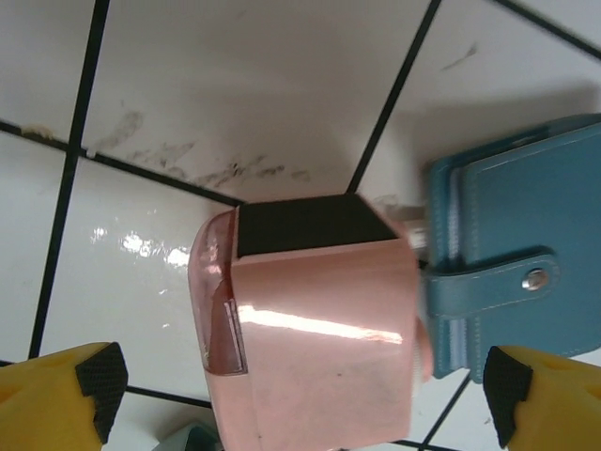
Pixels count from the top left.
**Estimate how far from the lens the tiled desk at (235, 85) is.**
0.127 metres

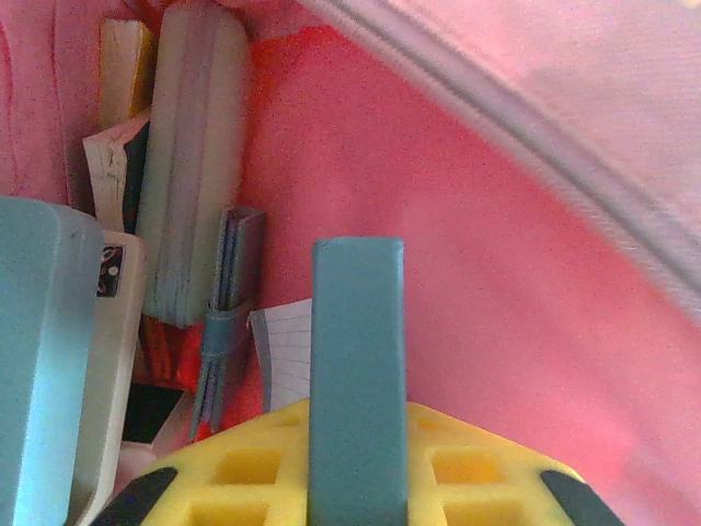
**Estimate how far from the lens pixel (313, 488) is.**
0.056 metres

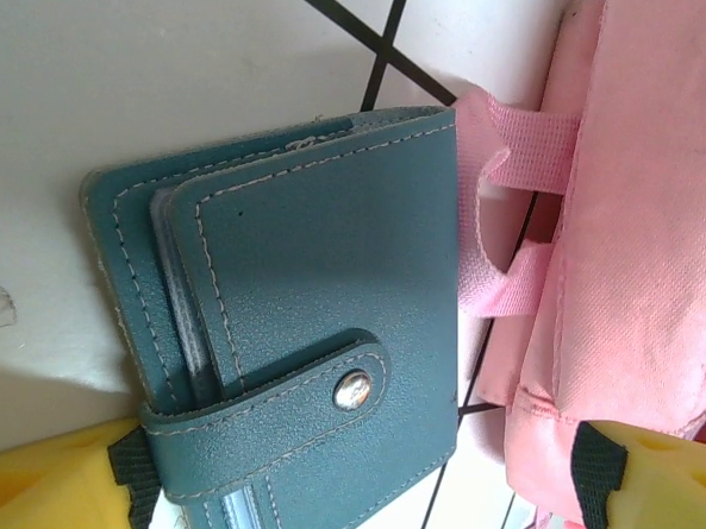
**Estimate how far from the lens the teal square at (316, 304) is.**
0.091 metres

